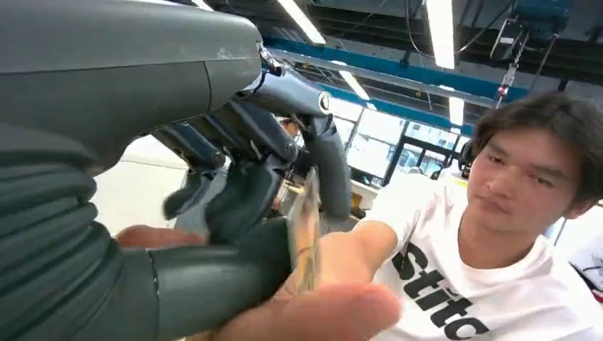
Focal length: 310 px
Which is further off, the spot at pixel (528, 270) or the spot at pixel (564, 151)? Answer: the spot at pixel (528, 270)
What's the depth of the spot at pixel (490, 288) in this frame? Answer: 479 millimeters
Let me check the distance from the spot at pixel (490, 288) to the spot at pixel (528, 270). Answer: 63 millimeters
